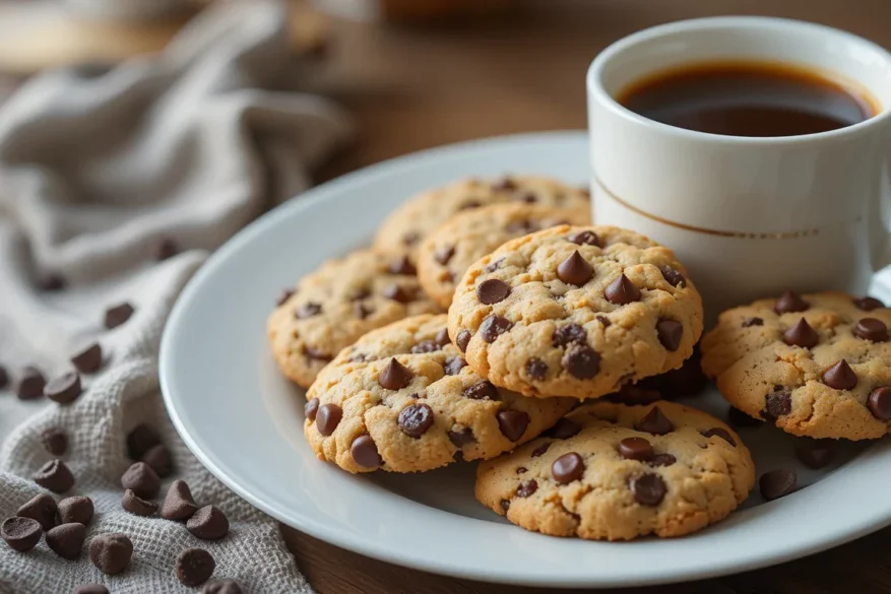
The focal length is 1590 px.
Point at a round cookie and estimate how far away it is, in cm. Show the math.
Location: (622, 474)
Edge pixels: (474, 489), (751, 462)
Size in pixels = √((751 − 474)² + (489 − 462)²) = 278 px
Physical size ≈ 6.4 cm
Distance = focal length × physical size ÷ size in pixels = 1590 × 6.4 ÷ 278 = 36.6 cm
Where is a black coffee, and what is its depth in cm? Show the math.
Location: (748, 100)
Edge pixels: (619, 93), (875, 109)
Size in pixels = √((875 − 619)² + (109 − 93)²) = 256 px
Physical size ≈ 7.1 cm
Distance = focal length × physical size ÷ size in pixels = 1590 × 7.1 ÷ 256 = 44.1 cm
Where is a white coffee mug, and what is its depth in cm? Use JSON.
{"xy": [770, 179], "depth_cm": 39.6}
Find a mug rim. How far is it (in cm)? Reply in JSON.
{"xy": [748, 23], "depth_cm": 44.9}
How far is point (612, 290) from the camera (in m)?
0.376
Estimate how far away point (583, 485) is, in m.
0.360
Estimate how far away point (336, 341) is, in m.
0.415
